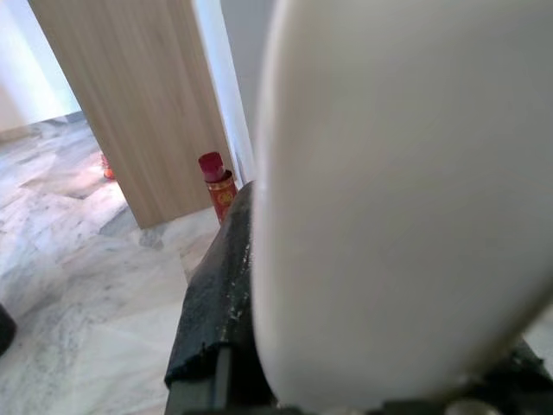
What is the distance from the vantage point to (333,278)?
2.54 inches

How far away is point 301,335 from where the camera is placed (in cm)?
6.5

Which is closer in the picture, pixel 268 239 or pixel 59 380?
pixel 268 239

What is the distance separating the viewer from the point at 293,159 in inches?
2.56

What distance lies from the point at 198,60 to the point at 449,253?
1.250 meters

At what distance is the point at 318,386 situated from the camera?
6.5 centimetres

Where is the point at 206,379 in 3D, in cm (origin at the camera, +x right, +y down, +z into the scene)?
(-1.4, 3.6, 7.3)

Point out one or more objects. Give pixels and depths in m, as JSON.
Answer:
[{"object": "dustpan handle", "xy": [389, 200], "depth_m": 0.061}]

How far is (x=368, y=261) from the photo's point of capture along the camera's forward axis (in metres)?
0.063

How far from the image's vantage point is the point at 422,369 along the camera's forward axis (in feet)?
0.207

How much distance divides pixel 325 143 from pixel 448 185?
0.022m

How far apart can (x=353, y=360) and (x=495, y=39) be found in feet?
0.195

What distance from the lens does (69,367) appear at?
98.5 cm

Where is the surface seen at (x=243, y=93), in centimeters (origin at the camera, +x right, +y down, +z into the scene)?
(-8.1, -27.6, 88.1)

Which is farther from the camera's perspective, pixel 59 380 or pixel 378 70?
pixel 59 380

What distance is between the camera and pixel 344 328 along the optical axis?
6.4cm

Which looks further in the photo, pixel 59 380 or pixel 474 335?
pixel 59 380
